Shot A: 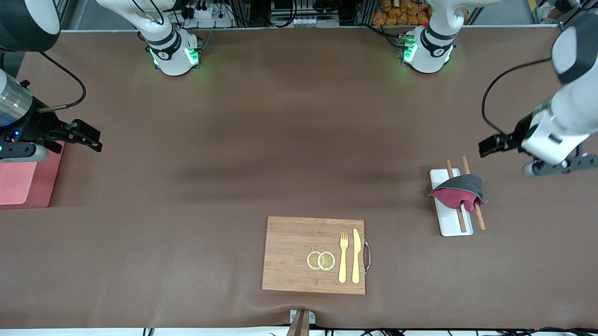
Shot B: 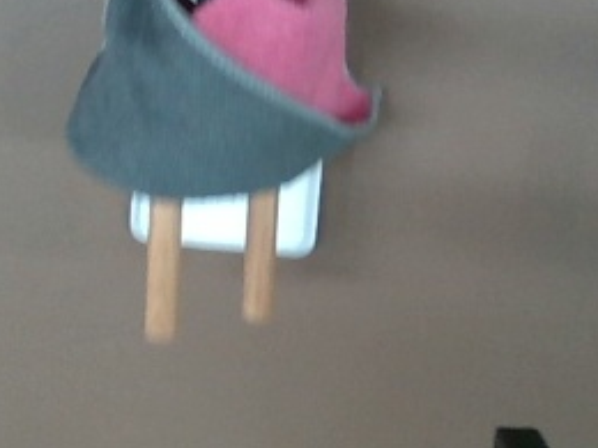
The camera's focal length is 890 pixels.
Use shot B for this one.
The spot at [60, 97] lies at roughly 0.497 m from the camera.
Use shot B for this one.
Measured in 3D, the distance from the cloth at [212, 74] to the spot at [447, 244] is 0.233 m.
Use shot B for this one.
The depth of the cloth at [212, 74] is 0.328 m.
